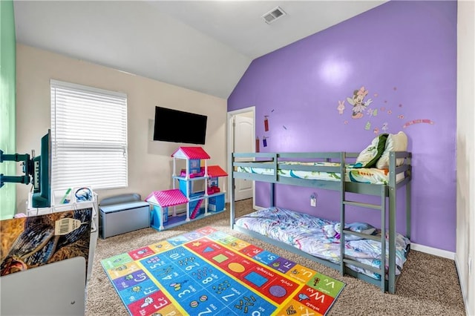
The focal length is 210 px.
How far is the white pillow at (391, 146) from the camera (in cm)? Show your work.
Endpoints: (401, 131), (386, 168)
True span ≈ 36.5 cm
Span in the image = √((401 - 386)² + (168 - 131)²) = 40 px
Depth = focal length × true span / span in the image = 210 × 36.5 / 40 = 191.6 cm
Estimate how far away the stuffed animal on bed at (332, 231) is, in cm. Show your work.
Endpoints: (322, 229), (340, 229)
True span ≈ 19.5 cm
Span in the image = 340 - 322 = 18 px
Depth = focal length × true span / span in the image = 210 × 19.5 / 18 = 227.5 cm
